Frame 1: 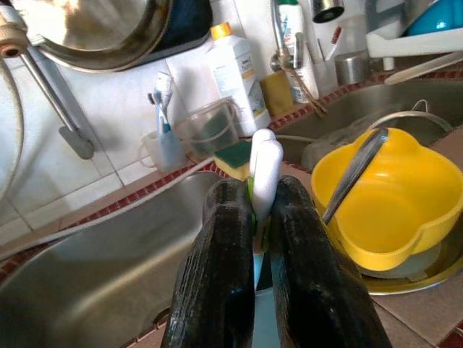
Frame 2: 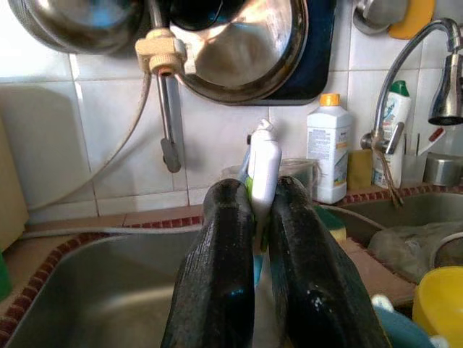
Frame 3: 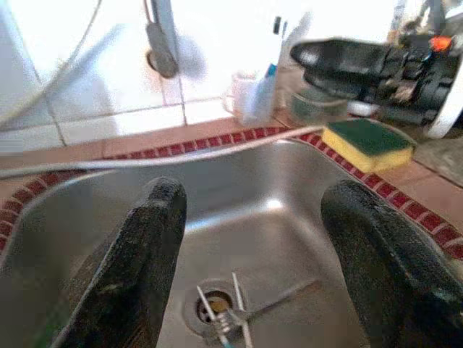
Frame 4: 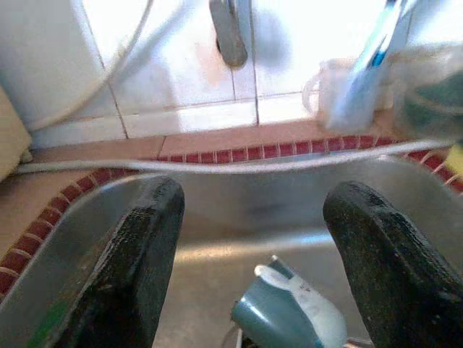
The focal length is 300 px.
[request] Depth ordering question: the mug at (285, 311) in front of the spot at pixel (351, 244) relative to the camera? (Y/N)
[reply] N
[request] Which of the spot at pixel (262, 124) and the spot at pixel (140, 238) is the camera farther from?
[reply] When the spot at pixel (262, 124) and the spot at pixel (140, 238) are compared by camera distance, the farther is the spot at pixel (262, 124).
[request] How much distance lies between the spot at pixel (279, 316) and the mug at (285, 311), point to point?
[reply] Measured in 3D, the distance from the spot at pixel (279, 316) to the mug at (285, 311) is 0.008 m.
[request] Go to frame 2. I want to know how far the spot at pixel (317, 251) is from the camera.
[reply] Measured from the camera, the spot at pixel (317, 251) is 0.064 m away.
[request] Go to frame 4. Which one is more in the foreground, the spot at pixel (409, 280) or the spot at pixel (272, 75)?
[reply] Comparing how far the spot at pixel (409, 280) and the spot at pixel (272, 75) are from the camera, the nearer is the spot at pixel (409, 280).
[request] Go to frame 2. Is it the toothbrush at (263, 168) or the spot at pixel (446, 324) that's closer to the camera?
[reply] Between the toothbrush at (263, 168) and the spot at pixel (446, 324), the one closer to the camera is the toothbrush at (263, 168).
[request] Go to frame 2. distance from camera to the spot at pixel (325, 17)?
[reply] The camera is separated from the spot at pixel (325, 17) by 0.556 m.
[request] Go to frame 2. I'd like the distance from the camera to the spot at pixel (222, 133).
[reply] Along the camera's viewing axis, the spot at pixel (222, 133) is 0.624 m out.
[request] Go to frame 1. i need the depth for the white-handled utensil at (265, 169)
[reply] The white-handled utensil at (265, 169) sits 0.078 m from the camera.
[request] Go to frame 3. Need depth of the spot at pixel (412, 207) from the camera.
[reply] Along the camera's viewing axis, the spot at pixel (412, 207) is 0.304 m out.
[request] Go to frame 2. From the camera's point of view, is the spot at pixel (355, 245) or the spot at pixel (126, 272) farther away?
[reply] Between the spot at pixel (126, 272) and the spot at pixel (355, 245), the one lying at greater depth is the spot at pixel (126, 272).
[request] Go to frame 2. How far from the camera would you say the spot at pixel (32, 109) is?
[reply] The camera depth at the spot at pixel (32, 109) is 0.531 m.
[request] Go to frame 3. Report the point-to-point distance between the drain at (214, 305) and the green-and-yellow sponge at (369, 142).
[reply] Between the drain at (214, 305) and the green-and-yellow sponge at (369, 142), the distance is 0.296 m.
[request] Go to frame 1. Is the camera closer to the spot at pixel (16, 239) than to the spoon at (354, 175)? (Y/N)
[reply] N
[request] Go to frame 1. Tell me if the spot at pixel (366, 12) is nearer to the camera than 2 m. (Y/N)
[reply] Y
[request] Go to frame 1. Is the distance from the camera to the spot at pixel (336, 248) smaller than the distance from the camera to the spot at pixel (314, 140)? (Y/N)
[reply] Y
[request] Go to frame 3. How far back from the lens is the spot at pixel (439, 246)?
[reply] From where the picture was taken, the spot at pixel (439, 246) is about 0.270 m away.
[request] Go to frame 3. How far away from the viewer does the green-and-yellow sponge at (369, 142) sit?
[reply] From where the picture was taken, the green-and-yellow sponge at (369, 142) is about 0.370 m away.
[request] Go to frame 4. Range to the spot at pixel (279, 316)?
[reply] From the look of it, the spot at pixel (279, 316) is 0.262 m from the camera.
